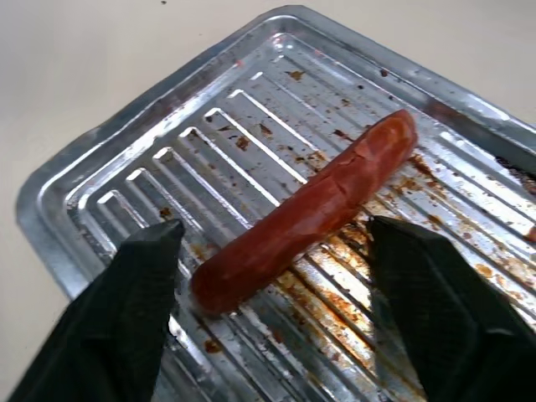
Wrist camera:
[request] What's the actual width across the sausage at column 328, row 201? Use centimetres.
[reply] about 1.6cm
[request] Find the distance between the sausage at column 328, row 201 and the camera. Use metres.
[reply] about 0.102m
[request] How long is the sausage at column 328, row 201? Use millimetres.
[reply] about 94mm
